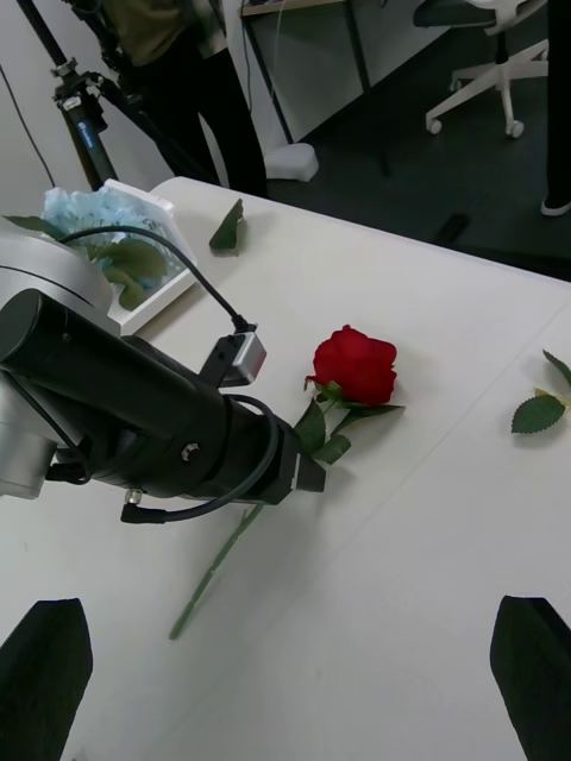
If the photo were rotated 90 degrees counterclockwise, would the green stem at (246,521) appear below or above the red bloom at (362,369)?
below
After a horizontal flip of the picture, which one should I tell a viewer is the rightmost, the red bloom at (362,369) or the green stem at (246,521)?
the green stem
